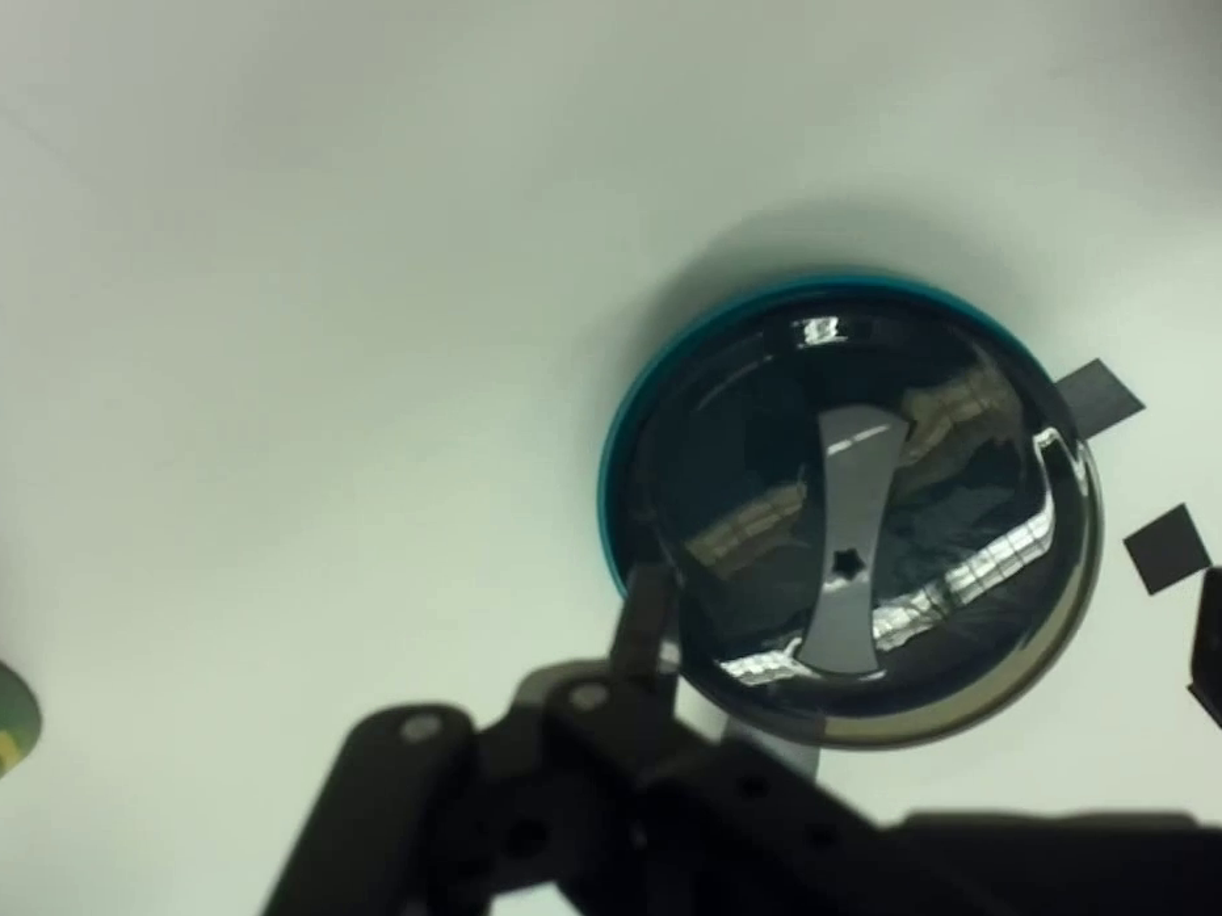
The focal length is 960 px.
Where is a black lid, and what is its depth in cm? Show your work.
Location: (743, 446)
Edge pixels: (712, 315), (1000, 709)
Apparent span = sqrt((1000 - 712)^2 + (709 - 315)^2) = 488 px
Physical span: about 12.3 cm
Distance from the camera = focal length * physical span / apparent span = 960 * 12.3 / 488 = 24.2 cm
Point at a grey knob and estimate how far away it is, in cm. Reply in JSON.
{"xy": [856, 526], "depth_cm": 22.7}
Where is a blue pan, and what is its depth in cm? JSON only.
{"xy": [608, 505], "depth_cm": 23.0}
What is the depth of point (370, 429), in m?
0.25
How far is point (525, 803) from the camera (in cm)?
11.3
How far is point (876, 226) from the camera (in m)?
0.23
